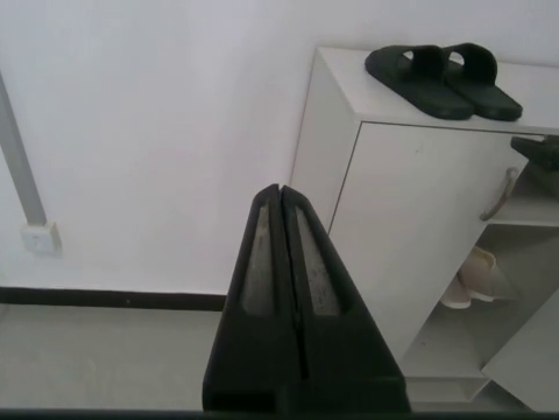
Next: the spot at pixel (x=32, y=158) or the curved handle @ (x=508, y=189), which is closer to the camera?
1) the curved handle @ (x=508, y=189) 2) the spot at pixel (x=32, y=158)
1)

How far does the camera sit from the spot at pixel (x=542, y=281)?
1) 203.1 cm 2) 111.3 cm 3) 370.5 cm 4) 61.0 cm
4)

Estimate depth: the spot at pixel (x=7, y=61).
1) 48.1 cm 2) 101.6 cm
1)

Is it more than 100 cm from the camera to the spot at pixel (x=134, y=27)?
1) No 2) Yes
1)

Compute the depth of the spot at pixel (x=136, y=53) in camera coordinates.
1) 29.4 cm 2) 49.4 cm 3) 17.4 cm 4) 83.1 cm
2)

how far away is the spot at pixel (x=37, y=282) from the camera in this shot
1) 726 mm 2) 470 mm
1)

